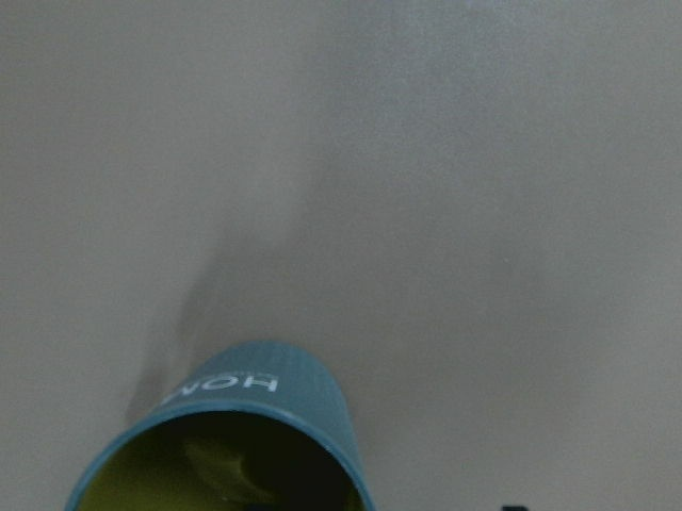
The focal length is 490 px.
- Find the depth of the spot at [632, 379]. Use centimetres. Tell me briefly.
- 23.4 cm or so.
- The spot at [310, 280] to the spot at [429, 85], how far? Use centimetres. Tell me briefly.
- Somewhere around 10.4 cm.
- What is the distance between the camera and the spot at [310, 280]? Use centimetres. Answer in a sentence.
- I'd say 22.3 cm.
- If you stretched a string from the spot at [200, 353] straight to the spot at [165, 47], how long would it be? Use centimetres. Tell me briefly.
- Around 13.6 cm, point to point.
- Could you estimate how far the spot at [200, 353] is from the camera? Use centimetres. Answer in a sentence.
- That's 22.0 cm.
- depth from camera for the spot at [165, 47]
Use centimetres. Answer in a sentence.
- The spot at [165, 47] sits about 21.7 cm away.
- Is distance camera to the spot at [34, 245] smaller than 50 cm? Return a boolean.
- true
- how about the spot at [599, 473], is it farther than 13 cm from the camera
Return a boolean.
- true
